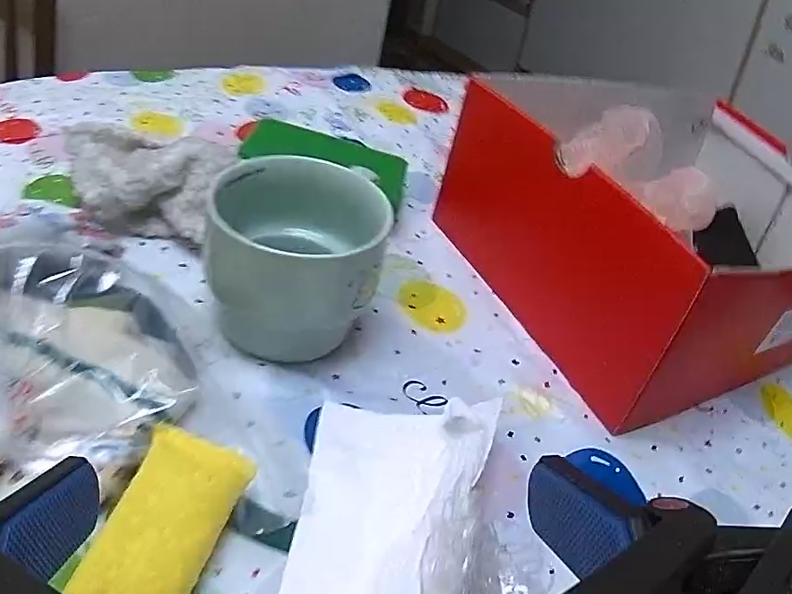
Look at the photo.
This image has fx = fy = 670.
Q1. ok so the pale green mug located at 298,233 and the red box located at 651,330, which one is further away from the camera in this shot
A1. pale green mug

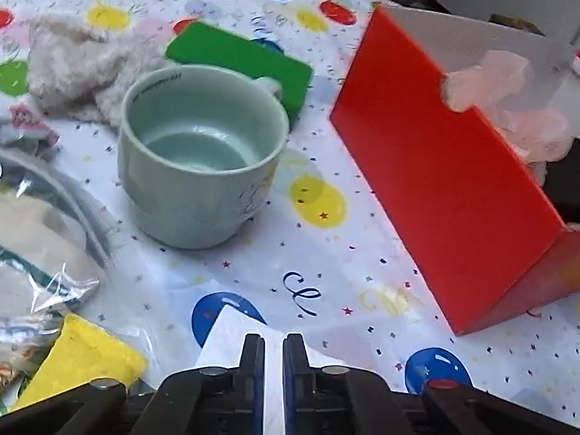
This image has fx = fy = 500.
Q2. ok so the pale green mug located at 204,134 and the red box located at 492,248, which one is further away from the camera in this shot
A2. pale green mug

